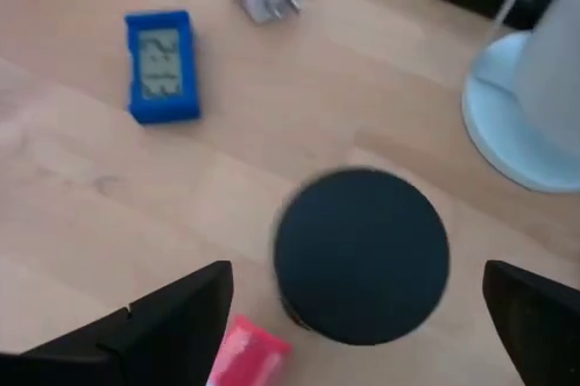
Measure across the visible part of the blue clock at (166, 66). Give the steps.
Actual size ≈ 3.3 cm
Edges: (132, 69), (195, 64)
Size in the image = √((195 − 132)² + (69 − 64)²) = 63 px
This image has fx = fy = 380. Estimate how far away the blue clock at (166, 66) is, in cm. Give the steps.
Distance = focal length × actual size ÷ size in the image = 380 × 3.3 ÷ 63 = 19.9 cm
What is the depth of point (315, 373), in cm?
17.8
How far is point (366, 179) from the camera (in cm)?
10.4
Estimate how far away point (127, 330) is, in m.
0.06
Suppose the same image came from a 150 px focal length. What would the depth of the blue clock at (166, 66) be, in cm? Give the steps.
Distance = focal length × actual size ÷ size in the image = 150 × 3.3 ÷ 63 = 7.9 cm
